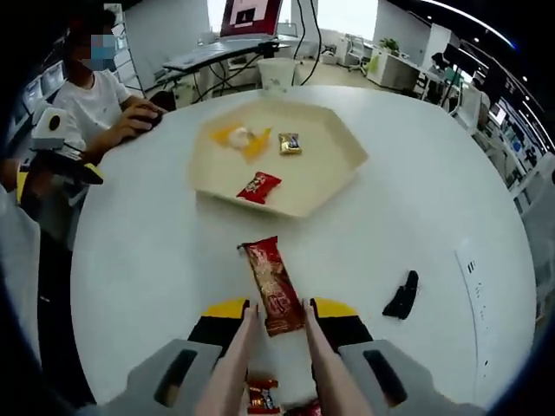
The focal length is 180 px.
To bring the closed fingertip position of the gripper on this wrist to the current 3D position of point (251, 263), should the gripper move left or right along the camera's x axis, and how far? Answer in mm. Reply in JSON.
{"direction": "left", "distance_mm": 35}

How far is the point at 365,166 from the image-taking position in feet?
0.727

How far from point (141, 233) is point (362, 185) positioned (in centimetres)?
27.2

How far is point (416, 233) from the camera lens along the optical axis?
0.566 ft

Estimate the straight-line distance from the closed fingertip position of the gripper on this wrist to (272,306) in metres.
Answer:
0.024

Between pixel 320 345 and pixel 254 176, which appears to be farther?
pixel 254 176

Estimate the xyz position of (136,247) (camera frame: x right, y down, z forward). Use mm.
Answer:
(-167, 39, 162)

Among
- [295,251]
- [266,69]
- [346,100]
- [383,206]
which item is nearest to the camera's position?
[295,251]

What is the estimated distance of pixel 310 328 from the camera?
7.8cm

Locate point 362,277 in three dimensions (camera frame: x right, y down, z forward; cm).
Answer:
(7.7, 5.9, 15.1)

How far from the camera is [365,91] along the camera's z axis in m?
0.381

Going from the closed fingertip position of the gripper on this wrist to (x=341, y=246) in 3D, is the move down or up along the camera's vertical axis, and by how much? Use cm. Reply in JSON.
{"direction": "up", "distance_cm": 2.4}

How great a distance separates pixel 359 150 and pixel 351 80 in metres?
3.458

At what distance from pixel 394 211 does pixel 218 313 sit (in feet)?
0.672

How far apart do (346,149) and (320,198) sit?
3.15 inches

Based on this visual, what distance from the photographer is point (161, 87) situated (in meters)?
2.094

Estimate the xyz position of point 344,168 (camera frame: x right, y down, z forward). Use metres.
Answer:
(0.078, -0.055, 0.207)

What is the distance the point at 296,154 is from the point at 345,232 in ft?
0.376

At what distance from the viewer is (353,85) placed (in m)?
2.304

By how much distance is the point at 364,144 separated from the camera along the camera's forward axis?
24.7 centimetres

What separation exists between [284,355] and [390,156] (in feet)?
0.954

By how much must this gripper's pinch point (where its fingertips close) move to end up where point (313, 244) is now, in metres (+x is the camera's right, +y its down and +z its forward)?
(0.020, -0.027, 0.041)

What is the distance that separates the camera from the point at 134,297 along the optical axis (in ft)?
0.437

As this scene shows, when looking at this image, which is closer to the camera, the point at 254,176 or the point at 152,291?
the point at 152,291

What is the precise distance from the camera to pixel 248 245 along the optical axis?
0.525ft

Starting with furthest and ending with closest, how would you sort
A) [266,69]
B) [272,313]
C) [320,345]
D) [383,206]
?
[266,69] → [383,206] → [272,313] → [320,345]

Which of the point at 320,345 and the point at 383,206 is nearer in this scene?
the point at 320,345
